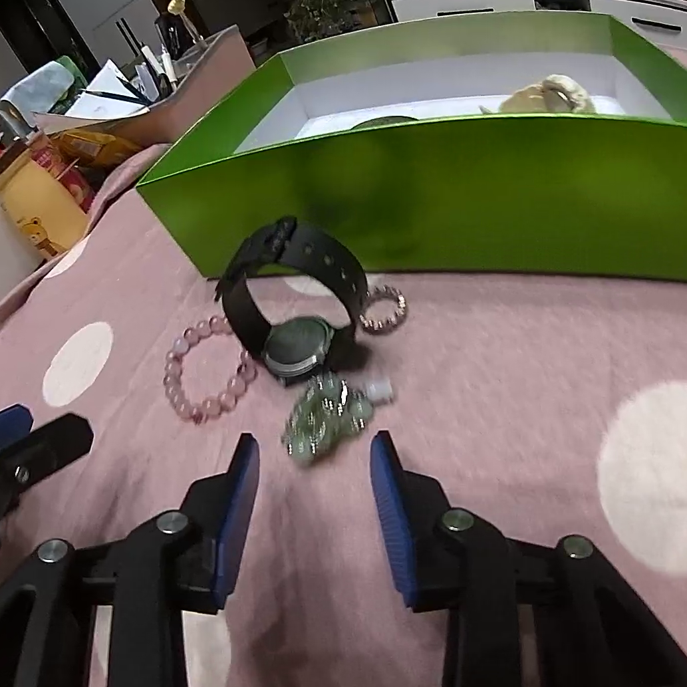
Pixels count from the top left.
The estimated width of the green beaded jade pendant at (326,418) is 2.7 cm.
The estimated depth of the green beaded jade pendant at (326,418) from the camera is 14.2 cm.
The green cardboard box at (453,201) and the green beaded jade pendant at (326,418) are 9.2 cm apart.
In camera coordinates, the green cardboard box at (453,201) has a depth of 14.0 cm.
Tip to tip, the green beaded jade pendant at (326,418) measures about 4.3 cm.
